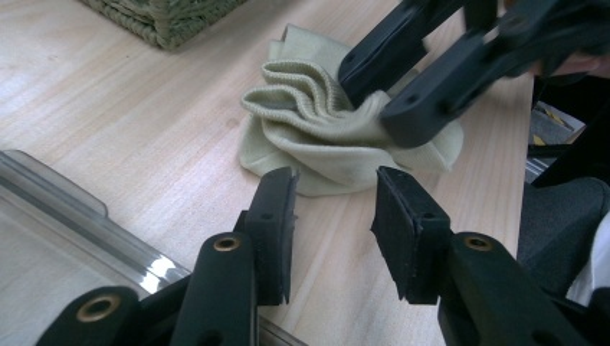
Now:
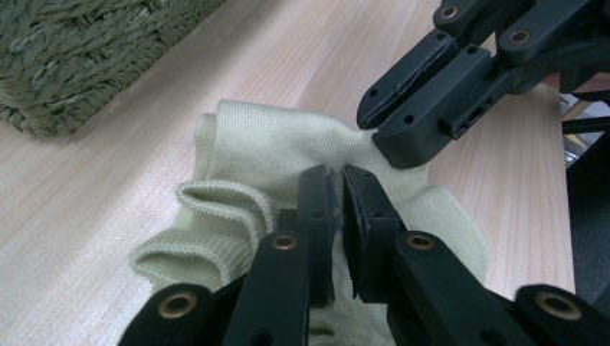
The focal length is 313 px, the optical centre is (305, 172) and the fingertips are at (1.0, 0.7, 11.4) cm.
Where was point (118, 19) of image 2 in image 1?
out of view
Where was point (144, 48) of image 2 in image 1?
[224, 1]
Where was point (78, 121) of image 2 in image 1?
[182, 39]
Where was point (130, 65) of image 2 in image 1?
[215, 9]
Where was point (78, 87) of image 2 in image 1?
[186, 15]
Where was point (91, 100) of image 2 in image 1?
[190, 27]
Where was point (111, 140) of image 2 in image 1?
[200, 56]
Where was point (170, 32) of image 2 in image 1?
out of view
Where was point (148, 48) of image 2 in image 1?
[227, 1]
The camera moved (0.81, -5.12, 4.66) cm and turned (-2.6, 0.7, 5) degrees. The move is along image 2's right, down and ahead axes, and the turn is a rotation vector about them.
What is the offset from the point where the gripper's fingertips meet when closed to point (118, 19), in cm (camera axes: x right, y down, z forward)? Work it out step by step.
In image 1: out of view, so can't triangulate
Estimated depth ≈ 10.6 cm
Right of the camera = (x - centre x) * depth / focal length = (118 - 305) * 10.6 / 313 = -6.3 cm
Down from the camera = (y - centre y) * depth / focal length = (19 - 172) * 10.6 / 313 = -5.2 cm
Offset = (right, down, depth) - fingertips = (-6.3, -5.2, 10.6) - (1.0, 0.7, 11.4) = (-7.3, -5.9, -0.8) cm
Between the fingers? no
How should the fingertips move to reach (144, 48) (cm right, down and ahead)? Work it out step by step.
In image 1: (224, 1)
Lens distortion: small
Without the rotation = (224, 1) rotated by (2.6, -0.7, -5) degrees = (202, -10)
Parallax in x = 202 - 144 = 58 px
Pixels from centre = 202 - 305 = -103 px
Depth = (focal length * move right - pixels from centre * move ahead) / parallax = (313 * 0.81 - (-103) * 4.66) / 58 = (253.53 - (-479.98)) / 58 = 733.51 / 58 = 12.6 cm
Right of the camera = (x - centre x) * depth / focal length = (144 - 305) * 12.6 / 313 = -6.5 cm
Down from the camera = (y - centre y) * depth / focal length = (48 - 172) * 12.6 / 313 = -5.0 cm
Offset = (right, down, depth) - fingertips = (-6.5, -5.0, 12.6) - (1.0, 0.7, 11.4) = (-7.5, -5.7, 1.2) cm
Between the fingers? no
